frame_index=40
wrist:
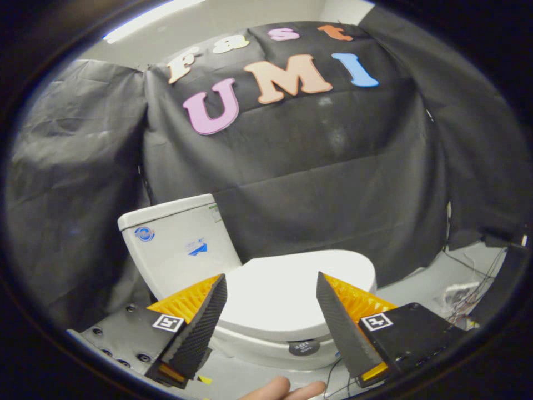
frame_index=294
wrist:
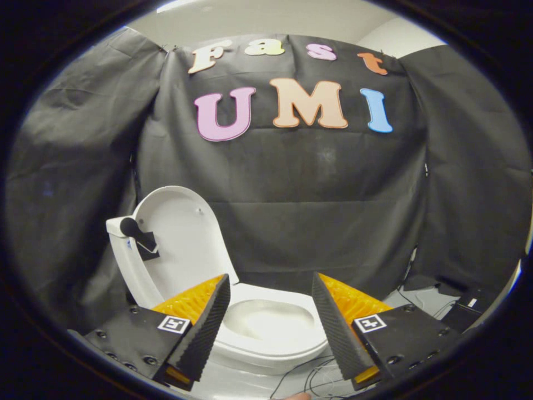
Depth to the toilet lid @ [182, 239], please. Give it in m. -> Maybe 0.48 metres.
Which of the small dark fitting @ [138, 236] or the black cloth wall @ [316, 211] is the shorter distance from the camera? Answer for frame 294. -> The small dark fitting is closest.
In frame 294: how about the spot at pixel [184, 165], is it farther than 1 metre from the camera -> No.
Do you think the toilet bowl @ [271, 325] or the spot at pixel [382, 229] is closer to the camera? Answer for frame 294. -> Looks like the toilet bowl @ [271, 325].
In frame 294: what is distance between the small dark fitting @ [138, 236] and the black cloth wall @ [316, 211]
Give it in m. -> That's roughly 0.67 metres.
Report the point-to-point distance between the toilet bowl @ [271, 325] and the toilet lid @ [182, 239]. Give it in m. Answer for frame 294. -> My estimate is 0.40 metres.
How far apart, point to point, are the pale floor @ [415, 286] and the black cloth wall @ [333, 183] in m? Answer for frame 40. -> About 0.61 metres, straight-line.
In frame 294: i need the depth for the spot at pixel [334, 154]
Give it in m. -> Around 0.74 metres.
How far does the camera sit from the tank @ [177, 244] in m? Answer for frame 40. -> 0.42 metres, roughly.
